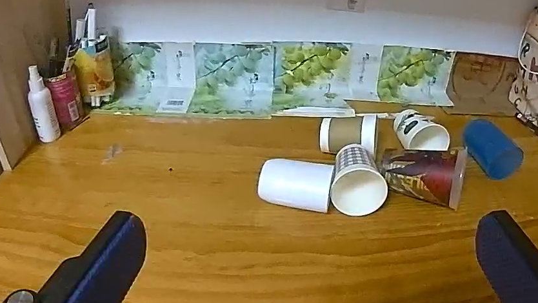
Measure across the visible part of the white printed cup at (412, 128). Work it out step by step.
True size ≈ 8.8 cm
Opposite edges: (392, 128), (447, 130)
Size in pixels = √((447 − 392)² + (130 − 128)²) = 55 px
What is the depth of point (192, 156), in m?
0.580
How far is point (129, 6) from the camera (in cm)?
68.3
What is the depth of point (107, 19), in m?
0.690
